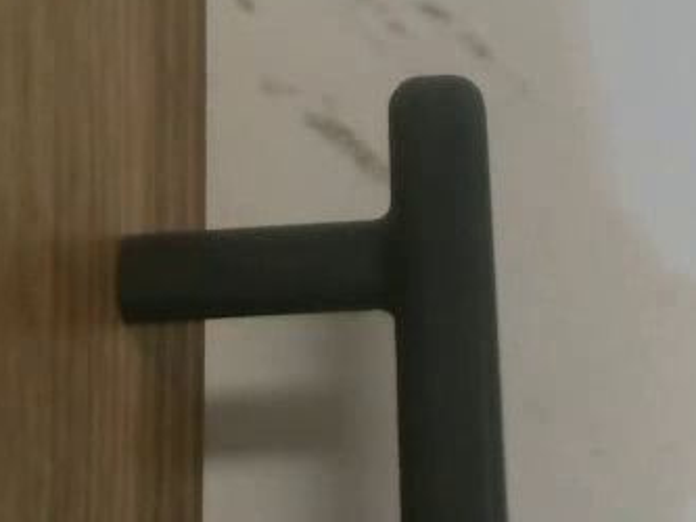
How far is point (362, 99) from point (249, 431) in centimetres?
7.3

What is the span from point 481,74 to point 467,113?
95mm

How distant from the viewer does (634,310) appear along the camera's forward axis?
0.804 ft

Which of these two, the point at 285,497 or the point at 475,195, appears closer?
the point at 475,195

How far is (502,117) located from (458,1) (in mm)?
28

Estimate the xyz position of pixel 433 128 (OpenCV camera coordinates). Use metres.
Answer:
(0.012, -0.018, 0.171)

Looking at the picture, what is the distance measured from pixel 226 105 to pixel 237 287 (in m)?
0.101

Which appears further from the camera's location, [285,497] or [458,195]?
[285,497]

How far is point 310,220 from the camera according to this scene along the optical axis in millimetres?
260

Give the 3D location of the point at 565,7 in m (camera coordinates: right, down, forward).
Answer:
(0.046, -0.053, 0.266)

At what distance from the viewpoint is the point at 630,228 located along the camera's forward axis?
25.0 centimetres

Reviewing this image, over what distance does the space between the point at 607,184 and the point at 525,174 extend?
0.017 m

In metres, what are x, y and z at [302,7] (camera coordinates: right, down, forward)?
(-0.009, -0.054, 0.275)

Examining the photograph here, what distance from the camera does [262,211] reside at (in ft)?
0.859

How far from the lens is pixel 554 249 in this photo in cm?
25.1

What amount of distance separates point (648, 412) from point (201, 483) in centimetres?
8.7

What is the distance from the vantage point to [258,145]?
0.874 feet

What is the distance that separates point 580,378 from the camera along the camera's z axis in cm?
24.2

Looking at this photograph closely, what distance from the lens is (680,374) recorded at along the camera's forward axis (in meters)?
0.240

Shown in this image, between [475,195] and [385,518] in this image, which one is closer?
[475,195]

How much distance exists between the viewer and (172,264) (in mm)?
179
